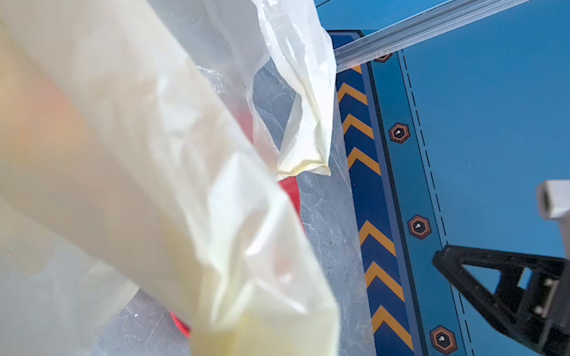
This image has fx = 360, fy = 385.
[request] Estimate the distance between the camera and the spot at pixel (321,223).
(A) 1.021 m
(B) 0.666 m
(C) 1.565 m
(D) 2.399 m
[reply] B
[request] In terms of distance from the camera, does the spot at pixel (141,347) exceed the spot at pixel (383,182)?
(A) Yes
(B) No
[reply] B
[request] How far does the camera sit from the spot at pixel (437,353)?
(A) 1.709 m
(B) 0.780 m
(C) 3.744 m
(D) 0.356 m
[reply] B
[request] From where this photo was taken, how far away is the spot at pixel (417,262)?
(A) 0.816 m
(B) 0.433 m
(C) 1.538 m
(D) 2.900 m
[reply] A
[request] Any idea how far the spot at pixel (321,223) is from the spot at pixel (440,314)?
(A) 0.637 m
(B) 0.310 m
[reply] B
[request] Please report the distance between the lens and the spot at pixel (387,296).
(A) 1.650 m
(B) 3.261 m
(C) 0.423 m
(D) 0.835 m
[reply] D
